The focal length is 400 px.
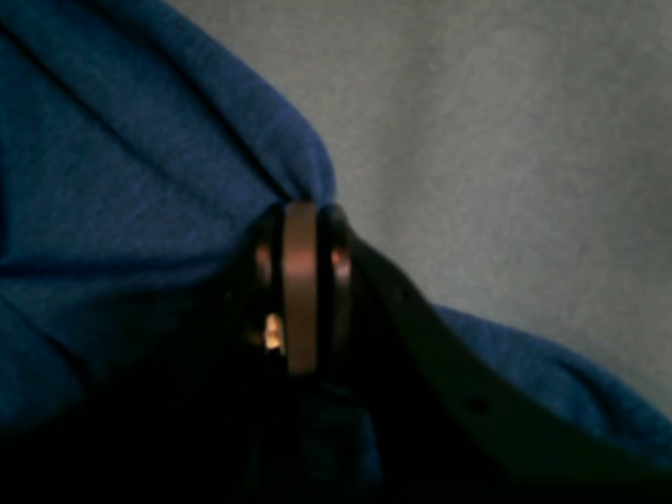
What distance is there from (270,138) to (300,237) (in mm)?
33

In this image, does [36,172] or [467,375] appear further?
[36,172]

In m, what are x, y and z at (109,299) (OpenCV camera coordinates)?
(-0.069, 0.015, 0.118)

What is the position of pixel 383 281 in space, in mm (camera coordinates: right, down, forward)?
(10, 6, 87)

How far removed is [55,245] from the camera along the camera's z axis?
0.118 meters

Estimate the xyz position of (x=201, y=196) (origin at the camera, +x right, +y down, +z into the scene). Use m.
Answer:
(-0.040, -0.016, 0.116)

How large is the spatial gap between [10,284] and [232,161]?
0.081 meters

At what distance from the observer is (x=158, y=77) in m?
0.118

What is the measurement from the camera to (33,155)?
0.120 meters

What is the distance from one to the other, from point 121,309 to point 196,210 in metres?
0.038

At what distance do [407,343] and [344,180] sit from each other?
7.2 centimetres

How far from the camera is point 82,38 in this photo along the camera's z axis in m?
0.116

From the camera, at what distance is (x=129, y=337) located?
0.118 m

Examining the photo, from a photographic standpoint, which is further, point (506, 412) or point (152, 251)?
point (152, 251)

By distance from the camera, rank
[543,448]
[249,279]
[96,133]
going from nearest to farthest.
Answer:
[543,448] < [249,279] < [96,133]

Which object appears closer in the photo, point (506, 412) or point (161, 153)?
point (506, 412)

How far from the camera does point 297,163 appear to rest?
0.110 meters

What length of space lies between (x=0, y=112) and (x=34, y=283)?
0.184 feet

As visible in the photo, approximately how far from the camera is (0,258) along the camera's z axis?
120 millimetres

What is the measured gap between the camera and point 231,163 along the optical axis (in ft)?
0.381

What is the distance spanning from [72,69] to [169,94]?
0.030 m

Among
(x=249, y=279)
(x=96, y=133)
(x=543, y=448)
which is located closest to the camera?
(x=543, y=448)

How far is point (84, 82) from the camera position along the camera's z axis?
0.115 m
